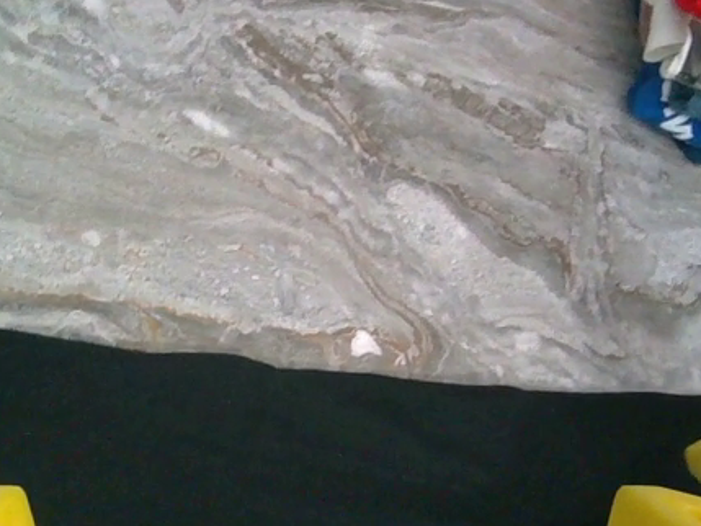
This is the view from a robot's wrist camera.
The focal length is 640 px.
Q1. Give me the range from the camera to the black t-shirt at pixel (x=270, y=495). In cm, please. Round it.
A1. 34 cm from the camera.

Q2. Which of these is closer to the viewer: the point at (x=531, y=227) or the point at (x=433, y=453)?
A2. Looks like the point at (x=433, y=453).

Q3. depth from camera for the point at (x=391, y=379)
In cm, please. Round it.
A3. 40 cm from the camera.

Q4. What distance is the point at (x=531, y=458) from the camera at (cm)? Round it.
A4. I'd say 42 cm.

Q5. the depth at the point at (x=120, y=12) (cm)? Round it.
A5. Around 43 cm.

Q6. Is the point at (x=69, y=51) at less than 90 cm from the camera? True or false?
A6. true

